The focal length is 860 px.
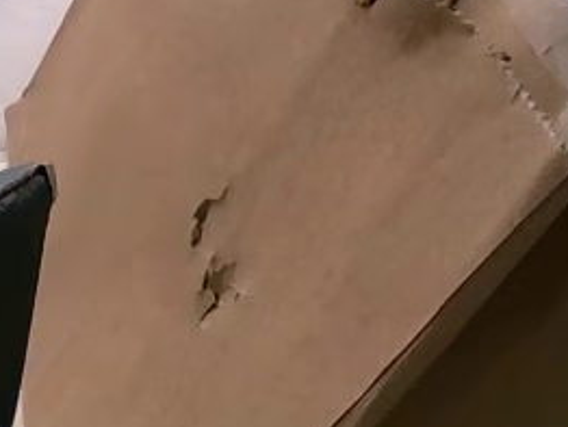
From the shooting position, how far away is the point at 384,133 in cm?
13.8

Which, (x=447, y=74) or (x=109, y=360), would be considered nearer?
(x=447, y=74)

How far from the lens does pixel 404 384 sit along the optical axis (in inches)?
4.69

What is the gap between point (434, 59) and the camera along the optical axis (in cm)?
13.5

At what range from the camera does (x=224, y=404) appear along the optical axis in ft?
0.498

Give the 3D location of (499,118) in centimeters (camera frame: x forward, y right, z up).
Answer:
(12.1, 3.1, 1.4)

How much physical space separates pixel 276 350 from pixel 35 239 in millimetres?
57

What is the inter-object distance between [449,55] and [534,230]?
3.5cm

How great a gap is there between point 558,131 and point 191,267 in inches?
3.27

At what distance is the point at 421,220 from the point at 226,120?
0.225 feet

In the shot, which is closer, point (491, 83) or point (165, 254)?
point (491, 83)

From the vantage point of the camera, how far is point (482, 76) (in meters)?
0.126

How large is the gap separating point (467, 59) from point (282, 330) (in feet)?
0.176

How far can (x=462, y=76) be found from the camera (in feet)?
0.424

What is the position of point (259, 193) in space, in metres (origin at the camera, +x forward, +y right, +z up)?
(0.163, -0.005, 0.004)

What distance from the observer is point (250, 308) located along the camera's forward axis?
0.509ft

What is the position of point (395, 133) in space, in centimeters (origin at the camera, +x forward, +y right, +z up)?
(13.6, 1.8, 1.3)

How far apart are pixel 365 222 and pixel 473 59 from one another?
0.030 meters

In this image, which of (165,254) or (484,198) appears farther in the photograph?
(165,254)

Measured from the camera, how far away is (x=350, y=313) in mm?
128

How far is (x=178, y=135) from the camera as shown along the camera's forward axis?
19.7 cm
